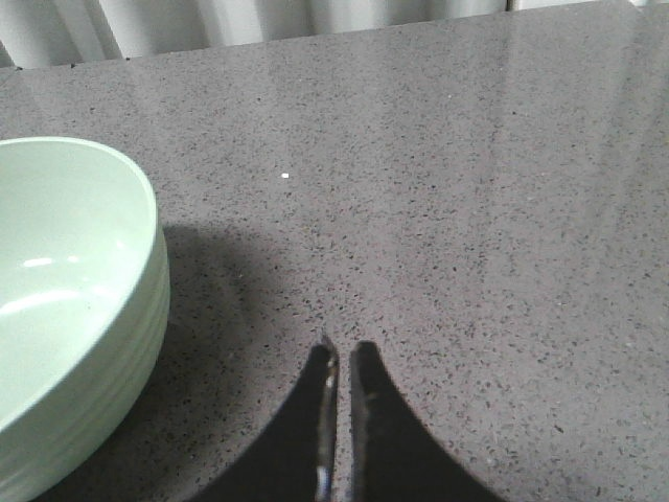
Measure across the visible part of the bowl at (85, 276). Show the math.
Real span ≈ 15.2 cm
Edges: (84, 140), (84, 459)
Span in the image = 459 − 140 = 319 px
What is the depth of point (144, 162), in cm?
42.1
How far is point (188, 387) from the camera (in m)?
0.266
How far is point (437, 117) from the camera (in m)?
0.418
